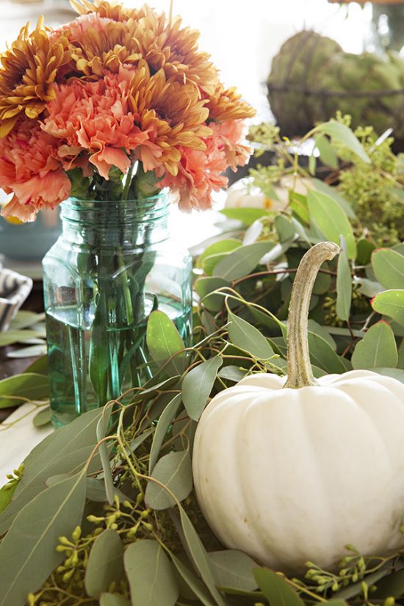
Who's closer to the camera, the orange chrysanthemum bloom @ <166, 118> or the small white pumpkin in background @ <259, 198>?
the orange chrysanthemum bloom
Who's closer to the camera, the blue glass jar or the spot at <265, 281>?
the blue glass jar
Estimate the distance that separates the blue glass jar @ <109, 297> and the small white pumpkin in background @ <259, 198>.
20.8 inches
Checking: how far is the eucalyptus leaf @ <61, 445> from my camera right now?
26.6 inches
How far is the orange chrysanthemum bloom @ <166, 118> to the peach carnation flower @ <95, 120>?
1.8 inches
